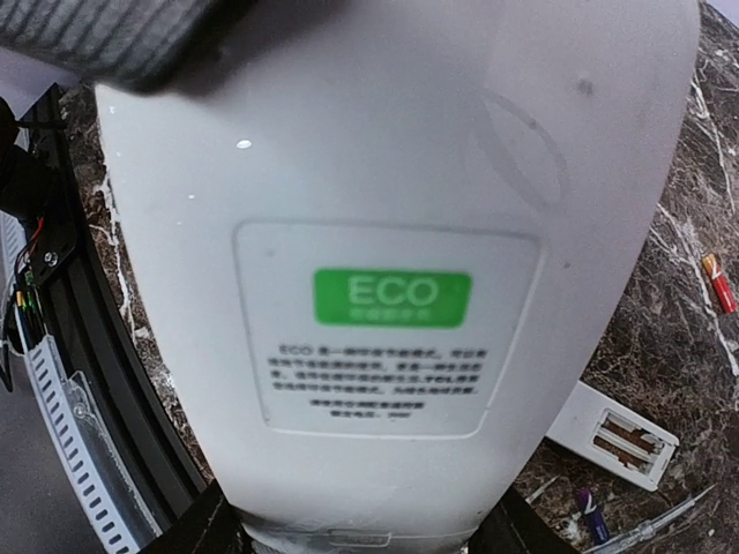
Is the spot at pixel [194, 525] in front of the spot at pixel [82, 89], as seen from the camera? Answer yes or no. yes
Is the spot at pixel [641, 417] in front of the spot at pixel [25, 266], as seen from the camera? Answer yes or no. yes
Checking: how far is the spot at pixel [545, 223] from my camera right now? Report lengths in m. 0.039
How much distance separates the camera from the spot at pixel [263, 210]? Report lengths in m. 0.039
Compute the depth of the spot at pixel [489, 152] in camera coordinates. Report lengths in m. 0.036
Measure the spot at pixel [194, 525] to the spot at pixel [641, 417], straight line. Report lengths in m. 0.221
